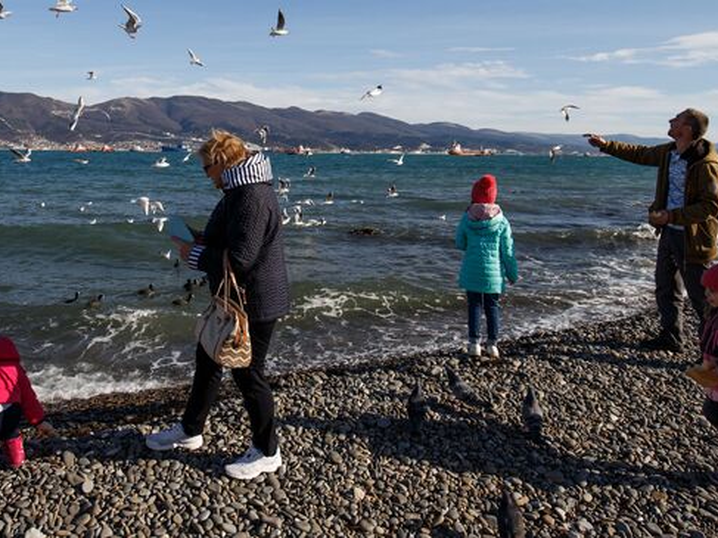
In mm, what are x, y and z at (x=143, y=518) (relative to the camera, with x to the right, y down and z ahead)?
(-1518, 1760, 4469)

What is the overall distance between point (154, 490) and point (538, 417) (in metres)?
3.39

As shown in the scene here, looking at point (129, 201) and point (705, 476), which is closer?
point (705, 476)

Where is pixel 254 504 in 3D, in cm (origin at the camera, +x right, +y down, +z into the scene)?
(-77, 175, 465)

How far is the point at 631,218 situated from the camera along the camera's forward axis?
97.7 ft

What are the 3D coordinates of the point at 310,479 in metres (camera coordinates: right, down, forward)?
(-0.39, 1.69, 5.02)

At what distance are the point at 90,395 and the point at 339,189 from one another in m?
37.3

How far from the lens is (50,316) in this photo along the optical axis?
1194cm

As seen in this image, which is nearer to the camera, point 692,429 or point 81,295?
point 692,429

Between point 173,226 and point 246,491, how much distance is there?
2.08 meters

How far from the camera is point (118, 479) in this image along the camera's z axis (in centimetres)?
488

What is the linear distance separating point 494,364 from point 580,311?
18.3 ft

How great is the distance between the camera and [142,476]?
4.93m

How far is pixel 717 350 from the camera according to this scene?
4762mm

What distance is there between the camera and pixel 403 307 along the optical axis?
42.0ft

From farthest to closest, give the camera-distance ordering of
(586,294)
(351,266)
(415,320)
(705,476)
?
(351,266) > (586,294) > (415,320) > (705,476)

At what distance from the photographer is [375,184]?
50.4 meters

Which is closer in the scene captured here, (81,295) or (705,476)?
(705,476)

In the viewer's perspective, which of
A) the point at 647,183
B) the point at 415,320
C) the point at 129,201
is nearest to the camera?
the point at 415,320

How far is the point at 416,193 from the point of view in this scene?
42.4m

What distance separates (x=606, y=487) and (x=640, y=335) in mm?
4600

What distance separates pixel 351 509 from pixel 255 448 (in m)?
0.89

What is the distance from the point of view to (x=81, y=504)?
4584 millimetres
